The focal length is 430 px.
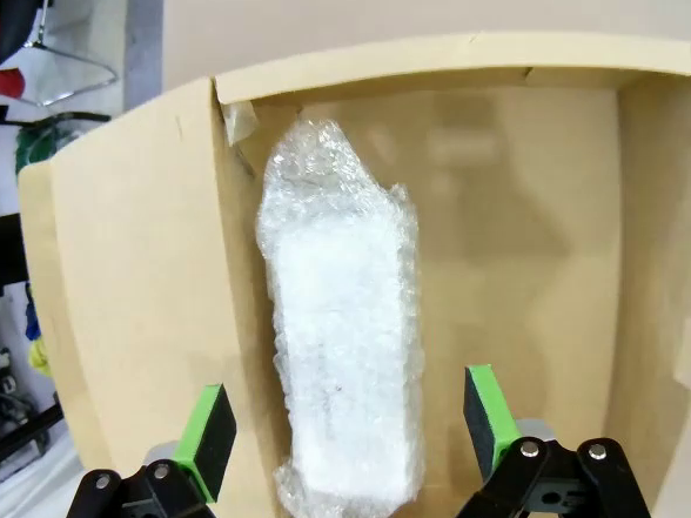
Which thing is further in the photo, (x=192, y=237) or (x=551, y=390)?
(x=551, y=390)

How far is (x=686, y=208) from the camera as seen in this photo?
13.3cm

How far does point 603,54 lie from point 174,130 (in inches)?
6.37

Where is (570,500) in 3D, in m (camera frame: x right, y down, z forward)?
(0.056, 0.060, 0.084)

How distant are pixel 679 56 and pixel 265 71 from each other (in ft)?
0.482

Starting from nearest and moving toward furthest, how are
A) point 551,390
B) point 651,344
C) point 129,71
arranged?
point 651,344, point 551,390, point 129,71

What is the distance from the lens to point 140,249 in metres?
0.179

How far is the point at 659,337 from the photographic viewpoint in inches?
6.21

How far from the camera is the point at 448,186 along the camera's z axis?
21.5 cm

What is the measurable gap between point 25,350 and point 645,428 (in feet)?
7.299

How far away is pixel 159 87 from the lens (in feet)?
3.982

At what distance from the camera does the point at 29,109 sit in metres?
1.368

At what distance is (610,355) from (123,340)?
27.1cm

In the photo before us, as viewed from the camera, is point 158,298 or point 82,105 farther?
point 82,105

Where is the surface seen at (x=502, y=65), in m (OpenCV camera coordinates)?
(0.050, -0.061, 0.119)

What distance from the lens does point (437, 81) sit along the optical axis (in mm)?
163

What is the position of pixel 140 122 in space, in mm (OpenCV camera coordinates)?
(-93, -62, 171)

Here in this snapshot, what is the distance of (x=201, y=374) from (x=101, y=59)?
5.131 feet

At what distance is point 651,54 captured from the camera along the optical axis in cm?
10.4

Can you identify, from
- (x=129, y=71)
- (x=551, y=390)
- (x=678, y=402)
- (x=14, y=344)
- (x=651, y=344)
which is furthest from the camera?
(x=14, y=344)

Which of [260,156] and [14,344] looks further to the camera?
[14,344]

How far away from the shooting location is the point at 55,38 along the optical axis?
4.291 feet

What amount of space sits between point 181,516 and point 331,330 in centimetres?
9.5
